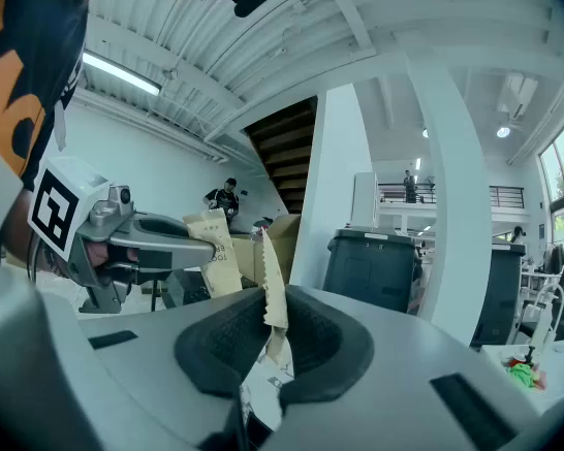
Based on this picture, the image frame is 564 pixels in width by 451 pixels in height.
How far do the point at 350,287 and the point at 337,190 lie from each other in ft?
3.097

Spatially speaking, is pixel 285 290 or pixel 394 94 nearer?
pixel 285 290

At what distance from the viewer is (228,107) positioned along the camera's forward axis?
2016 millimetres

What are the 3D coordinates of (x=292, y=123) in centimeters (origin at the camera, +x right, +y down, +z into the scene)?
(16.2, -147.5, 196.1)

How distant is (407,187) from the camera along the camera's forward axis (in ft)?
15.999

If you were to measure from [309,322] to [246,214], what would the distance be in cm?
447.7

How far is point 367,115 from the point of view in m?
3.089

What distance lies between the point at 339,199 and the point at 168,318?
1646 mm

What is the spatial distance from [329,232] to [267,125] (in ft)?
6.338

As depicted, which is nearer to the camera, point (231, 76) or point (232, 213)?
point (231, 76)

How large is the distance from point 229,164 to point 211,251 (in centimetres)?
435.3

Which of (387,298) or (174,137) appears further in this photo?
(174,137)

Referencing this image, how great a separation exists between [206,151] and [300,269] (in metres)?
3.356

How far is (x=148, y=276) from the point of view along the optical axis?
12.6 cm

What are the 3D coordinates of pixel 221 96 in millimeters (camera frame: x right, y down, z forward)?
(-846, -1771, 1642)

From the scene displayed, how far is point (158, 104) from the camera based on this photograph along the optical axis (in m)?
1.889

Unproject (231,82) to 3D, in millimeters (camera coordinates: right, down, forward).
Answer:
(-673, -1892, 1506)

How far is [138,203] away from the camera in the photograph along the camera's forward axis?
249.6 centimetres

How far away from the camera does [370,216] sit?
182.6 centimetres

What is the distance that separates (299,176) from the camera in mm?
2613

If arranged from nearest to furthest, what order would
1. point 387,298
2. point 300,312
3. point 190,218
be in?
point 300,312
point 190,218
point 387,298

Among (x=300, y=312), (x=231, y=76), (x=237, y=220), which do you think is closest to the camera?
(x=300, y=312)

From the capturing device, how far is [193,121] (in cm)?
245.0
